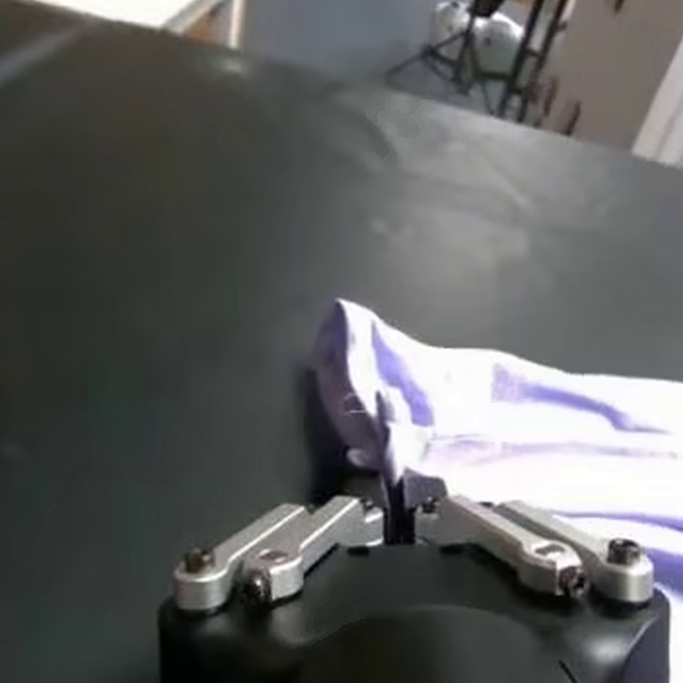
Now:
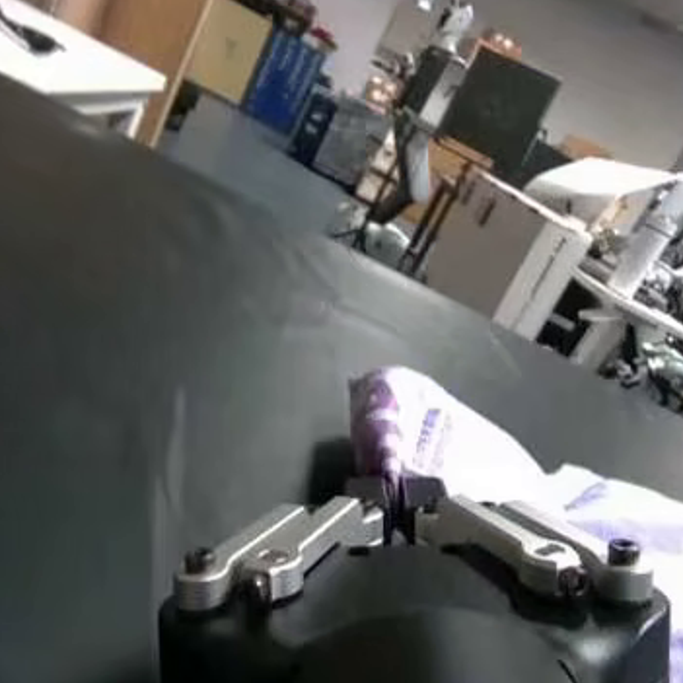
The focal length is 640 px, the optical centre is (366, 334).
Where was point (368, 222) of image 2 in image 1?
[474, 19]
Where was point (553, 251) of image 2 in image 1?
out of view
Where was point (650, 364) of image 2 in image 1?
out of view
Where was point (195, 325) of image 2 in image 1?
[419, 293]
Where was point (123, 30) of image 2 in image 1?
out of view
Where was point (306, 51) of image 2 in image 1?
out of view
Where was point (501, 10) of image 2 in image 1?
out of view
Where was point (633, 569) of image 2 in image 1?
on the gripper
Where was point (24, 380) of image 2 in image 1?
[324, 414]
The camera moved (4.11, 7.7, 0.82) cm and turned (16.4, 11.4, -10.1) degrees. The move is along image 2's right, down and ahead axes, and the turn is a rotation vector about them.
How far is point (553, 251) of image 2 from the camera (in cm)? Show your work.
Match in image 1: out of view, so can't triangulate
Depth ≈ 131.2 cm
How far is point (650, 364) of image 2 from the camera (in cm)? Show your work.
Match in image 1: out of view, so can't triangulate
Depth ≈ 221.9 cm
